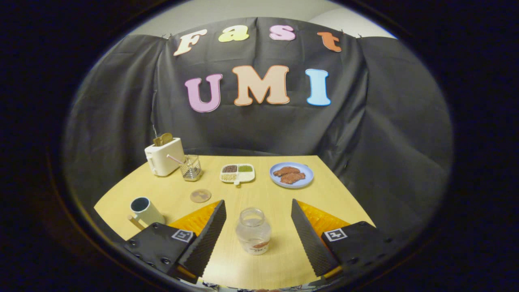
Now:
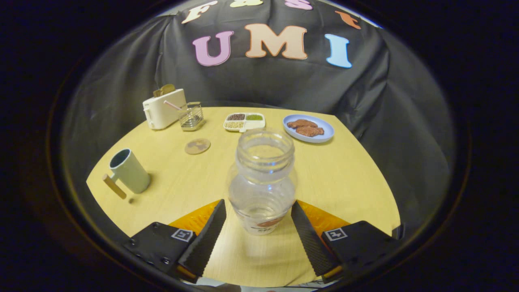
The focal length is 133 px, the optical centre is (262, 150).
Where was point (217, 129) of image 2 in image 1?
[215, 181]
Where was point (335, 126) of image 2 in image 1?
[316, 168]
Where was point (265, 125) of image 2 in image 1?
[255, 177]
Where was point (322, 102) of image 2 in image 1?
[305, 144]
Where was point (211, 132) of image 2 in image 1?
[210, 184]
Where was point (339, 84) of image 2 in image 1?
[319, 123]
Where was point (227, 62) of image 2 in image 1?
[218, 109]
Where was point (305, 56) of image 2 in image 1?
[287, 100]
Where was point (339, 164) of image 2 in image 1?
[318, 204]
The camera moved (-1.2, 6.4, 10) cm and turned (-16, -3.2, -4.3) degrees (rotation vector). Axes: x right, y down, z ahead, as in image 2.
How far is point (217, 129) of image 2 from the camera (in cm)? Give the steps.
Match in image 1: (215, 181)
Lens distortion: too large to triangulate
Depth by eye ≈ 46.3 cm
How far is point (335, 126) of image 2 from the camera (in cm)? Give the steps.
Match in image 1: (316, 168)
Lens distortion: too large to triangulate
Depth by eye ≈ 49.9 cm
